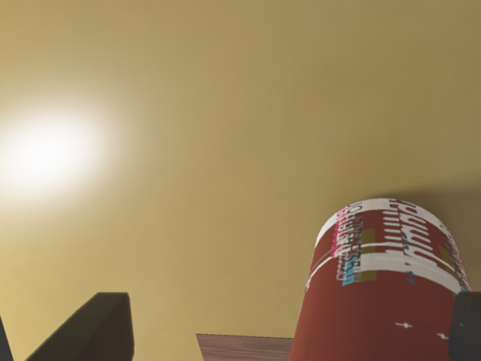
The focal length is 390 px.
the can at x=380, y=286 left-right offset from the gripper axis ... right 0.032 m
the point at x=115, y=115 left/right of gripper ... left
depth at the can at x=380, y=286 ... 0.125 m
